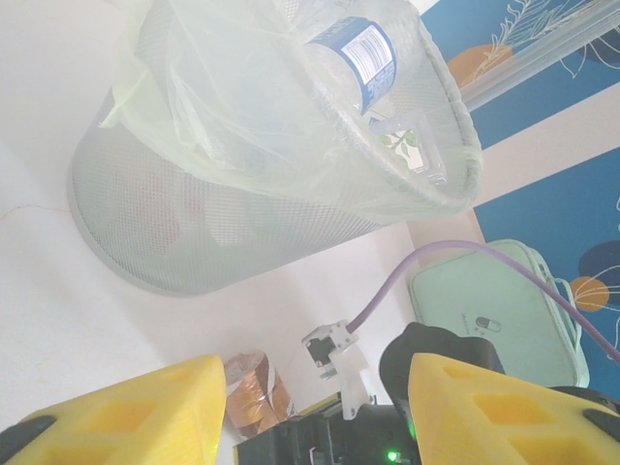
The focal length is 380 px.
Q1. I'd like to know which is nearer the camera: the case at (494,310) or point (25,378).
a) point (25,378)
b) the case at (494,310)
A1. a

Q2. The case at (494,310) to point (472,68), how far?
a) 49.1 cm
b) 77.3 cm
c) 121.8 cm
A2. a

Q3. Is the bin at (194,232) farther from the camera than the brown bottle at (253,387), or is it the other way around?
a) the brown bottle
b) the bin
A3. a

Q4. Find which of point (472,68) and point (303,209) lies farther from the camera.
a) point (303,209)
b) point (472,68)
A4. b

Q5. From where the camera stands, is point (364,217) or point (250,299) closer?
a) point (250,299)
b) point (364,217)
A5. b

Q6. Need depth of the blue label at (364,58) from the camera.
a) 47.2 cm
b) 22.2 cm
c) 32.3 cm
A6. b

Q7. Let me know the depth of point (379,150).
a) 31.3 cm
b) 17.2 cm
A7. b

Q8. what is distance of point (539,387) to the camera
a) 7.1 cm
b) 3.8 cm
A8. a

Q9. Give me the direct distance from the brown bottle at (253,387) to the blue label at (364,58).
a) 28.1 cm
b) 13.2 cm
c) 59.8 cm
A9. a

